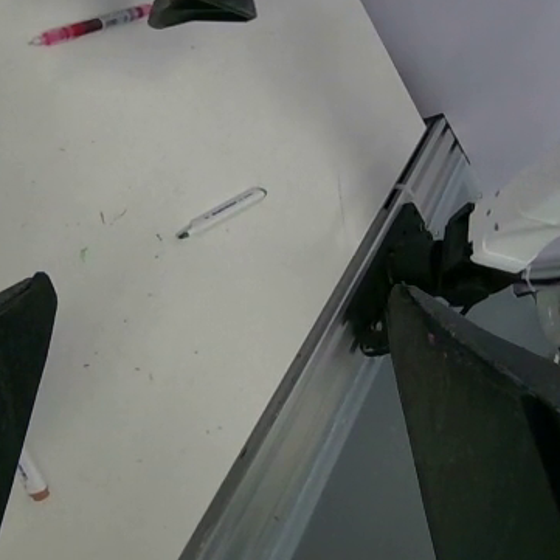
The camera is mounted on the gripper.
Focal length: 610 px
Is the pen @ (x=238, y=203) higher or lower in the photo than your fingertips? The pen @ (x=238, y=203) is higher in the photo.
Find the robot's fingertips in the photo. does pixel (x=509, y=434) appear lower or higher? In the photo, pixel (x=509, y=434) appears lower than the robot's fingertips.
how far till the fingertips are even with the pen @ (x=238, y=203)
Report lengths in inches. The pen @ (x=238, y=203): 11.1 in.
